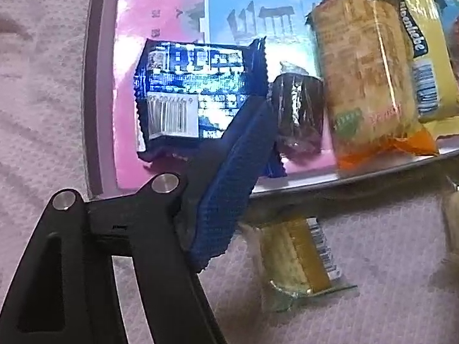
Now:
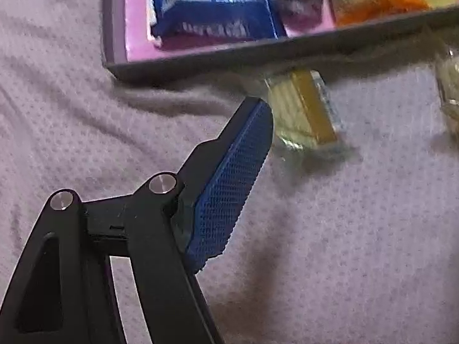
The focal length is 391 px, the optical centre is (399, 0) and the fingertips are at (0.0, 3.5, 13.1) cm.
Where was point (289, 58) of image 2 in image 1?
[285, 196]
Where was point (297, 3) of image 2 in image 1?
[293, 140]
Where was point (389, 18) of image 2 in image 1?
[393, 166]
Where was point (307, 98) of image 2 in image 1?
[302, 247]
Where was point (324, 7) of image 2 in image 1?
[325, 135]
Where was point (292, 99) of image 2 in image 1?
[287, 248]
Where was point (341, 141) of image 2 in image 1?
[337, 285]
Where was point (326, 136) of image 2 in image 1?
[320, 286]
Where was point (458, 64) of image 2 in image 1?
out of view
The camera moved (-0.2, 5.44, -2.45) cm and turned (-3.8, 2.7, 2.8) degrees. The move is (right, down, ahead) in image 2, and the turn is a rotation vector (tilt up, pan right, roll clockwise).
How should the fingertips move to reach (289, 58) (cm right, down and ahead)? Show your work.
Match in image 1: (285, 196)
Lens distortion: too large to triangulate
Depth ~ 18.4 cm
Right of the camera ~ -5.4 cm
Down from the camera ~ 2.8 cm
From the fingertips = (right, down, depth) - fingertips = (-5.4, 2.8, 18.4) - (0.0, 3.5, 13.1) = (-5.4, -0.7, 5.3) cm
Between the fingers? no
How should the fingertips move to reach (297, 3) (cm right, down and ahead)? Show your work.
Match in image 1: (293, 140)
Lens distortion: too large to triangulate
Depth ~ 19.4 cm
Right of the camera = (x - centre x) * depth / focal length = (297 - 399) * 19.4 / 391 = -5.1 cm
Down from the camera = (y - centre y) * depth / focal length = (3 - 0) * 19.4 / 391 = 0.1 cm
From the fingertips = (right, down, depth) - fingertips = (-5.1, 0.1, 19.4) - (0.0, 3.5, 13.1) = (-5.1, -3.4, 6.3) cm
Between the fingers? no
